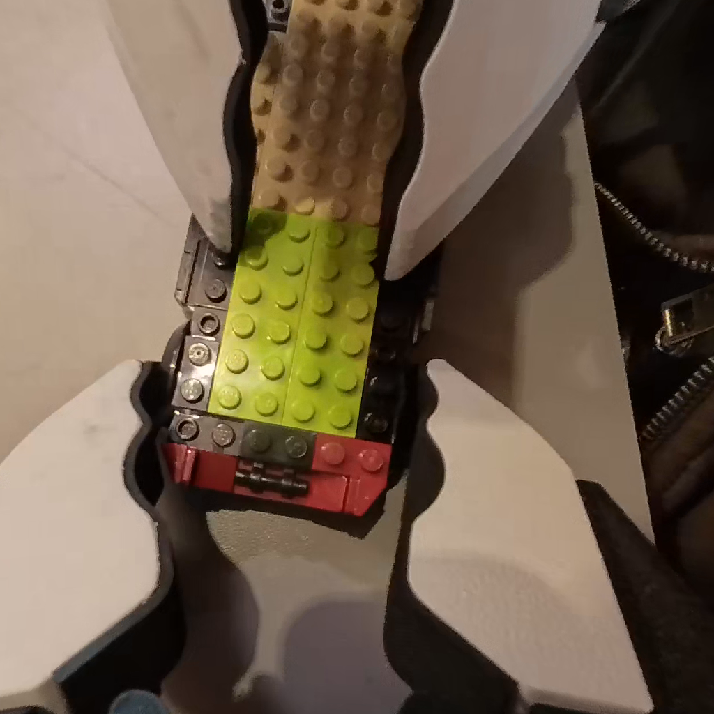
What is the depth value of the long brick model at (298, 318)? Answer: That's 0.124 meters.
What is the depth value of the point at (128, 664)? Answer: That's 0.062 meters.
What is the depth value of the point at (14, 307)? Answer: That's 0.139 meters.
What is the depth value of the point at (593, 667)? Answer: That's 0.064 meters.
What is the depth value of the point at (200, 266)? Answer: That's 0.129 meters.
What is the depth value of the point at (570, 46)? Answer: That's 0.093 meters.
